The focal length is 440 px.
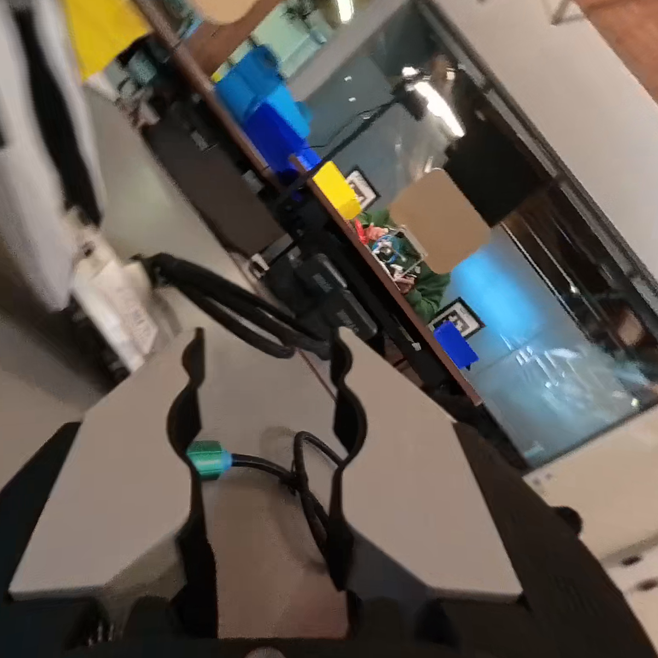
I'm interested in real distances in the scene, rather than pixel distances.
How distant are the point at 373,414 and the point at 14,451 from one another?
12.2cm

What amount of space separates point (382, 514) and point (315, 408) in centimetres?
39.1

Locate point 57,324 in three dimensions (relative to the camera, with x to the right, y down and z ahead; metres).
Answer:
(-0.128, -0.001, 0.192)

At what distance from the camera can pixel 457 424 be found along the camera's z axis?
0.096 m

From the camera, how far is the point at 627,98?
3.687 m

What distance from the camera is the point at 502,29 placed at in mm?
3779

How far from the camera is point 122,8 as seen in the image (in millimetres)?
316

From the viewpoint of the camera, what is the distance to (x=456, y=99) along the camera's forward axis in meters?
4.046

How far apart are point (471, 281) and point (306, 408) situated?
3.733 metres

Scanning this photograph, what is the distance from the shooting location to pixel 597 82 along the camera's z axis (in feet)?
12.181

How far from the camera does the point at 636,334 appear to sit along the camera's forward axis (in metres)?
3.817

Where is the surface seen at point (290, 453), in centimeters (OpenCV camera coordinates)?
(-3.1, 9.9, 33.0)

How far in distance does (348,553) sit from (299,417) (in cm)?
33.5

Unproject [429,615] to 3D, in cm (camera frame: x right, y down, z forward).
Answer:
(1.4, 4.2, 6.2)

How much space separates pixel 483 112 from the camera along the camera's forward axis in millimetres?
3971

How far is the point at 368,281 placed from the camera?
1.848 metres
